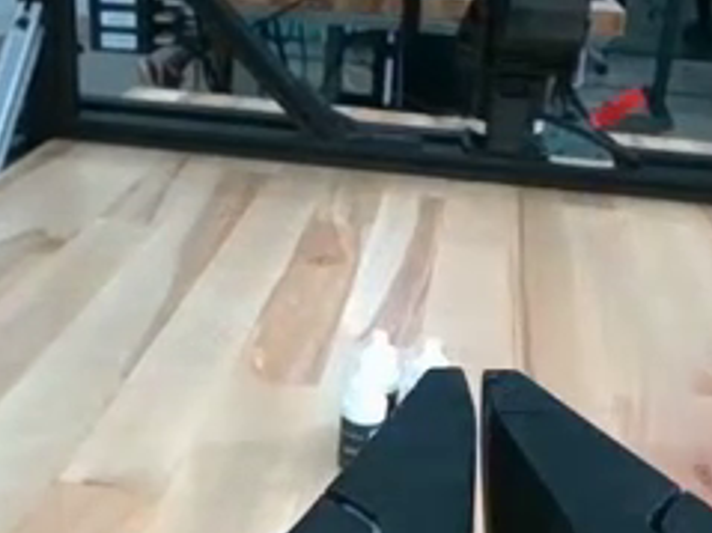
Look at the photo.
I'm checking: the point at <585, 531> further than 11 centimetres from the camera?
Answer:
Nope
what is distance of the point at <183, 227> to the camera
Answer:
63.0 centimetres
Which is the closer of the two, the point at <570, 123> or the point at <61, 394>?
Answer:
The point at <61, 394>
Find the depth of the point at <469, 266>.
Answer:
59.4 centimetres
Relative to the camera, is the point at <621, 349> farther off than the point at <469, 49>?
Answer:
Nope
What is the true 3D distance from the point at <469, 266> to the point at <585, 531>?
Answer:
52.7 centimetres
